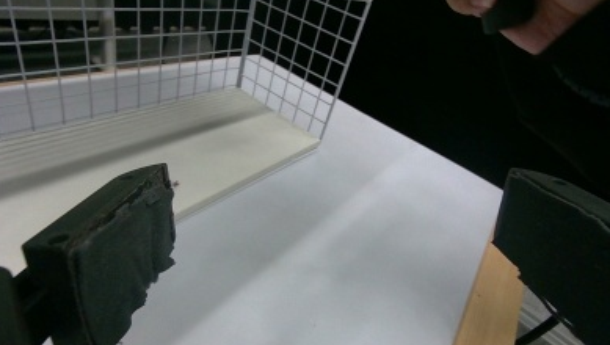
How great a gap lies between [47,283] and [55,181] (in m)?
0.259

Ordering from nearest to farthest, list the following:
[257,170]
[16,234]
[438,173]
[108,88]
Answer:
1. [16,234]
2. [257,170]
3. [108,88]
4. [438,173]

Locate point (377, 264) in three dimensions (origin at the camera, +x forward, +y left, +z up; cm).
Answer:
(31.6, -6.7, -8.5)

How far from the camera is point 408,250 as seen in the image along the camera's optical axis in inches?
13.54

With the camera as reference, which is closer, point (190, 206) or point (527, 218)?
point (527, 218)

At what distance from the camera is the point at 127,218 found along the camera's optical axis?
0.070 m

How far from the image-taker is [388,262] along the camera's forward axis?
0.323m

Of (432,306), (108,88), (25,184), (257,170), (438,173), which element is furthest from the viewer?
(438,173)

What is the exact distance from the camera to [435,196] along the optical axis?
1.441 feet

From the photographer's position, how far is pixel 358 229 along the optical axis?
346mm

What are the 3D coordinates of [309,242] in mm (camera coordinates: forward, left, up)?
(314, -4, -64)

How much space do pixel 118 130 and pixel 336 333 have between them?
27.7 cm

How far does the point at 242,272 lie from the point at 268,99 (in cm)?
29.9

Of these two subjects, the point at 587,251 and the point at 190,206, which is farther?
the point at 190,206

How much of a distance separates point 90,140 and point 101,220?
0.300 meters

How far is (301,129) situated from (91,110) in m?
0.240

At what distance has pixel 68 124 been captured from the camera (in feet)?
1.051

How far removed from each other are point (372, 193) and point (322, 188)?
64mm

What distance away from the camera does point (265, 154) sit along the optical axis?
382mm

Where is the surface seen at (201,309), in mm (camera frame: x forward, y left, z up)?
(234, 71, -95)

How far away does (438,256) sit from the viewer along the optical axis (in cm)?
35.0

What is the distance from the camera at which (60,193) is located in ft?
0.841

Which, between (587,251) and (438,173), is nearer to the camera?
(587,251)
